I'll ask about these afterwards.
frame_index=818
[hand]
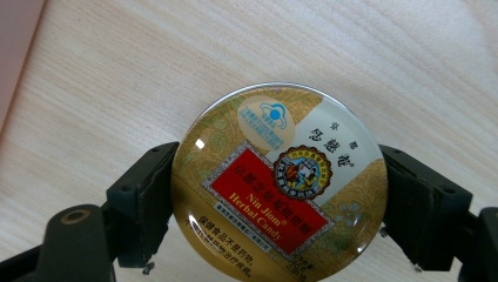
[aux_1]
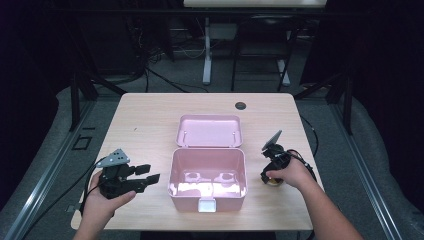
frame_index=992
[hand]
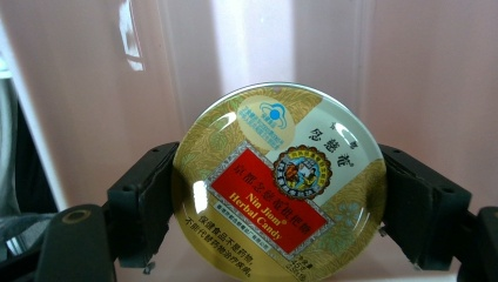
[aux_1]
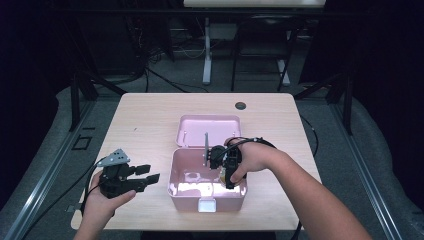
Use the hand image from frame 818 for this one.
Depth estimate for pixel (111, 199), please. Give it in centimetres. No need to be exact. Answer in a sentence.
It's roughly 6cm from the lens.
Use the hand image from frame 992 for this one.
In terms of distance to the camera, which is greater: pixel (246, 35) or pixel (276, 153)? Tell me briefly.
Looks like pixel (246, 35).
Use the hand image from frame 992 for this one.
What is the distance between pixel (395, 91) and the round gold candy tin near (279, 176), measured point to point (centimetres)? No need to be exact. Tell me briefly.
Close to 17cm.
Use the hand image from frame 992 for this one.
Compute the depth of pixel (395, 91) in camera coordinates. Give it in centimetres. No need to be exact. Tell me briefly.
Maybe 20cm.
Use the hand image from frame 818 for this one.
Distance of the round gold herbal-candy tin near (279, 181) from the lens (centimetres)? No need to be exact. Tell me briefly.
Close to 7cm.
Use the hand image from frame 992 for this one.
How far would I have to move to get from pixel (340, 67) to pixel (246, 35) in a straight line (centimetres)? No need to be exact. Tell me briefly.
Around 7cm.
